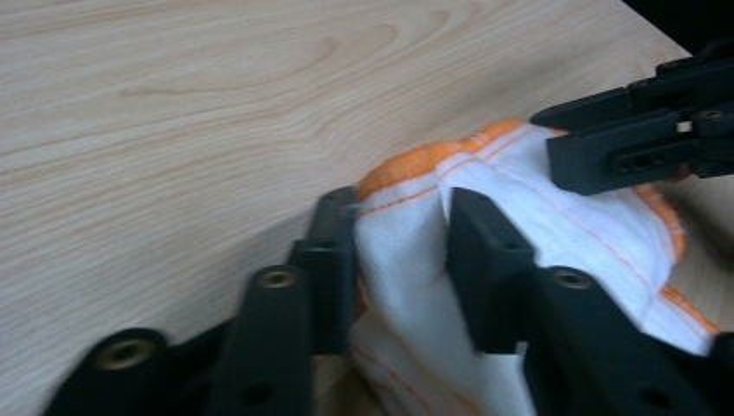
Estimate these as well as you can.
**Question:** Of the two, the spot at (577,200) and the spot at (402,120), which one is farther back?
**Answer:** the spot at (402,120)

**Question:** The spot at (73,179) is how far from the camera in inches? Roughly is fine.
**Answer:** around 5 inches

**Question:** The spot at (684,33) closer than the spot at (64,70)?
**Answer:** no

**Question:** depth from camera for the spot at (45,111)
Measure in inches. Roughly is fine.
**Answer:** around 5 inches

